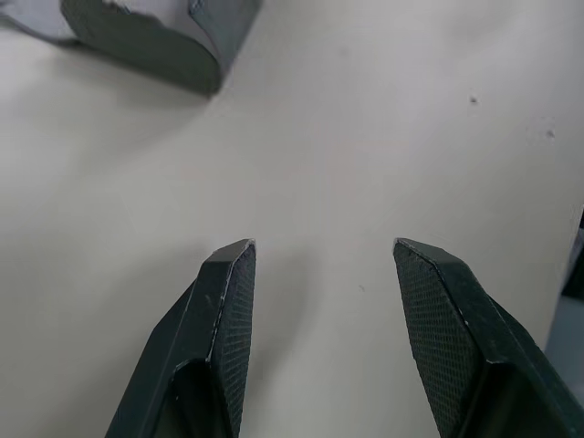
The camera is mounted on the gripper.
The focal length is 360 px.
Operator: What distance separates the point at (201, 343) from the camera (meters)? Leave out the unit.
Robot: 0.062
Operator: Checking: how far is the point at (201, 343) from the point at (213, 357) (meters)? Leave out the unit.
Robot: 0.003
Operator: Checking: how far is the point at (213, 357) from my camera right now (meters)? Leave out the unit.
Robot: 0.061
